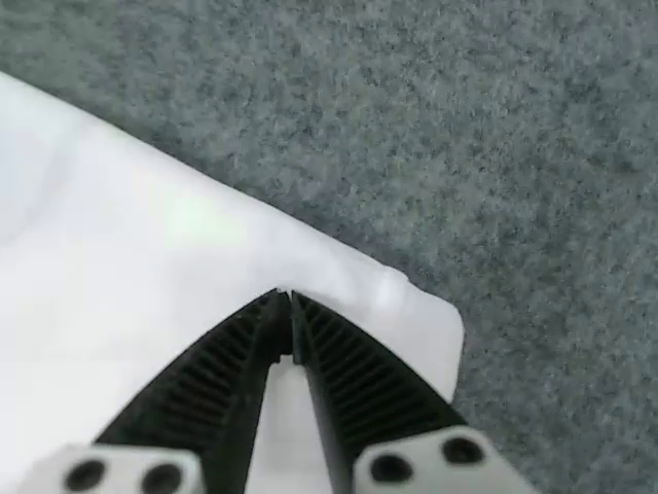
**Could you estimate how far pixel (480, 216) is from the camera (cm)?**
about 16.2 centimetres

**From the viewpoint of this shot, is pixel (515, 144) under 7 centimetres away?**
nope

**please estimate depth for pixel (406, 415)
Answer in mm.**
about 87 millimetres

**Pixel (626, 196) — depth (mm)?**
about 171 millimetres

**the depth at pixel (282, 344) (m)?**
about 0.127 metres

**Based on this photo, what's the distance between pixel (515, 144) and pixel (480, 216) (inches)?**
about 1.1 inches

